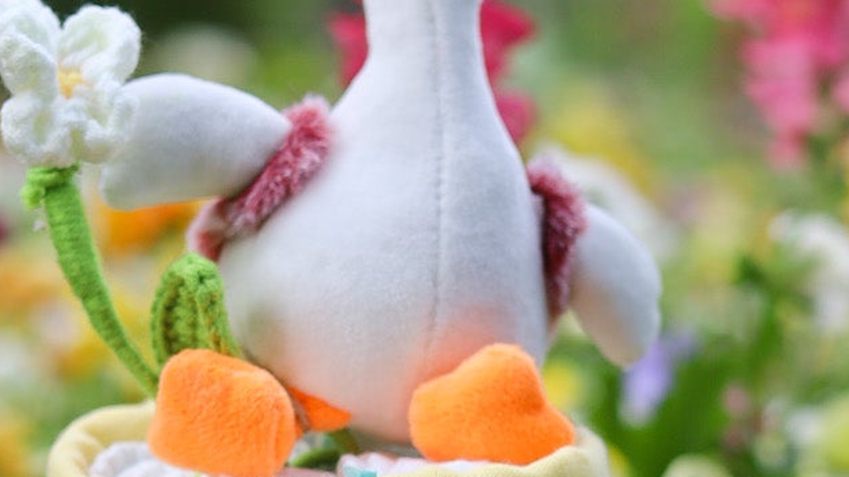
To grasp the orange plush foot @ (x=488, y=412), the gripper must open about 3.4 centimeters.
